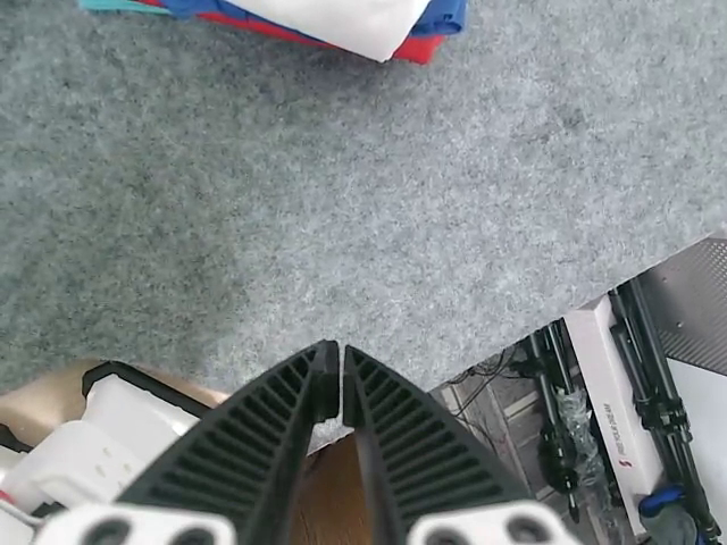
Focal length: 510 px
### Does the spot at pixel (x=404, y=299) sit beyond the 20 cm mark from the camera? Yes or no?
Yes

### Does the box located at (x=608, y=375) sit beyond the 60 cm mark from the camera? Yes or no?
Yes

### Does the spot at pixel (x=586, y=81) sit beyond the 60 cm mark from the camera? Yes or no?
No

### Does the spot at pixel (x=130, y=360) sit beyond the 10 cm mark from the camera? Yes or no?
Yes

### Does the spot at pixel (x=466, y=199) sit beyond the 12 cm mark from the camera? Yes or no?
Yes

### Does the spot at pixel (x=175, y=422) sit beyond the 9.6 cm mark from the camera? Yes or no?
Yes

